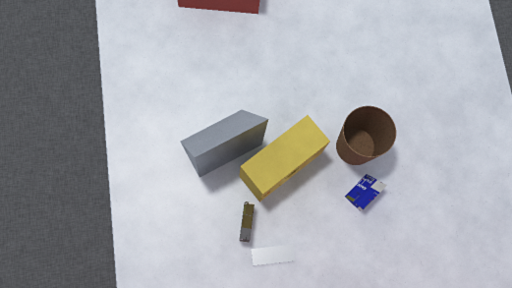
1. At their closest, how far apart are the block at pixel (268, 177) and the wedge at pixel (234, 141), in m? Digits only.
0.02
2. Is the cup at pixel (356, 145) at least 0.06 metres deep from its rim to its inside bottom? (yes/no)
Yes
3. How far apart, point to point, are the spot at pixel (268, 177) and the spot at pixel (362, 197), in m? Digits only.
0.19
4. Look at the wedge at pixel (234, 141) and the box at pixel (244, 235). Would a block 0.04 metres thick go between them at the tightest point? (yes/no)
Yes
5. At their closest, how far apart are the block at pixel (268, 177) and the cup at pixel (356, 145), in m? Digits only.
0.02
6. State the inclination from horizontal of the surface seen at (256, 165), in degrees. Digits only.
0
